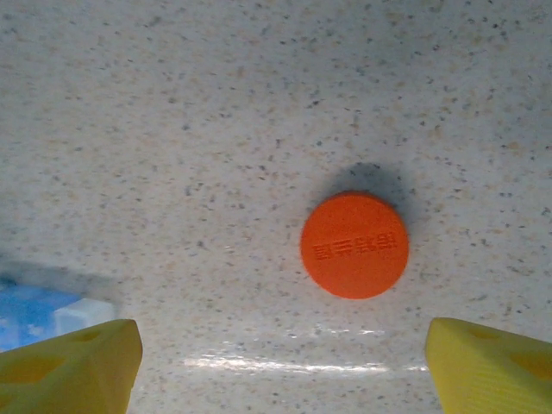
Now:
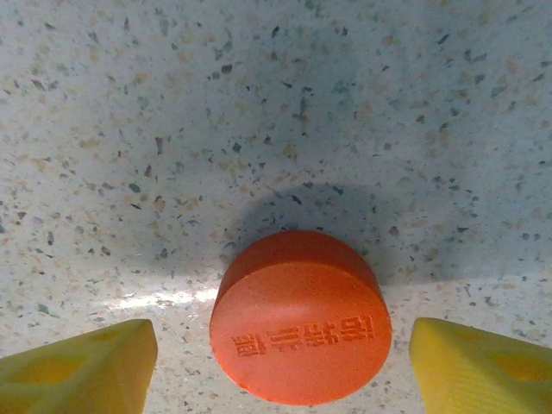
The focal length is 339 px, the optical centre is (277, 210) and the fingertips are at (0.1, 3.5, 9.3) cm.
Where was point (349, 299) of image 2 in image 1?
[381, 220]
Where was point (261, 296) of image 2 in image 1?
[331, 218]
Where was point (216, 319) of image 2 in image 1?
[305, 234]
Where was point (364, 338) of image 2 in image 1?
[391, 247]
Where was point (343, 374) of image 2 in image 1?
[378, 274]
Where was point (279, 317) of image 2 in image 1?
[340, 232]
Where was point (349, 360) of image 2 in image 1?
[382, 263]
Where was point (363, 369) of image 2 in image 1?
[391, 270]
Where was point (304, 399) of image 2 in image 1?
[354, 293]
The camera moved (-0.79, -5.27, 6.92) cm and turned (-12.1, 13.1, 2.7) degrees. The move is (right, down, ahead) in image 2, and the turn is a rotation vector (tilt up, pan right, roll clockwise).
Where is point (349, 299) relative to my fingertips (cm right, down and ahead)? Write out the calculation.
Match in image 1: (381, 220)
Lens distortion: small
Corrected for the turn = (381, 220) rotated by (12.1, -13.1, -2.7) degrees = (300, 146)
Disparity in y = 146 - 299 = -153 px
Pixels from centre = 146 - 210 = -64 px
Depth = (focal length * move down - pixels from centre * move ahead) / disparity = (339 * (-5.27) - (-64) * 6.92) / (-153) = (-1786.53 - (-442.88)) / (-153) = -1343.65 / (-153) = 8.8 cm
Right of the camera = (x - centre x) * depth / focal length = (349 - 277) * 8.8 / 339 = 1.9 cm
Down from the camera = (y - centre y) * depth / focal length = (299 - 210) * 8.8 / 339 = 2.3 cm
Offset = (right, down, depth) - fingertips = (1.9, 2.3, 8.8) - (0.1, 3.5, 9.3) = (1.8, -1.2, -0.5) cm
Between the fingers? maybe
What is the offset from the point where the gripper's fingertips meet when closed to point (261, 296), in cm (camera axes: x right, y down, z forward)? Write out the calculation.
Match in image 1: (331, 218)
Lens distortion: small
Corrected for the turn = (331, 218) rotated by (12.1, -13.1, -2.7) degrees = (252, 145)
Disparity in y = 145 - 296 = -151 px
Pixels from centre = 145 - 210 = -65 px
Depth = (focal length * move down - pixels from centre * move ahead) / disparity = (339 * (-5.27) - (-65) * 6.92) / (-151) = (-1786.53 - (-449.8)) / (-151) = -1336.73 / (-151) = 8.9 cm
Right of the camera = (x - centre x) * depth / focal length = (261 - 277) * 8.9 / 339 = -0.4 cm
Down from the camera = (y - centre y) * depth / focal length = (296 - 210) * 8.9 / 339 = 2.3 cm
Offset = (right, down, depth) - fingertips = (-0.4, 2.3, 8.9) - (0.1, 3.5, 9.3) = (-0.5, -1.2, -0.4) cm
Between the fingers? maybe
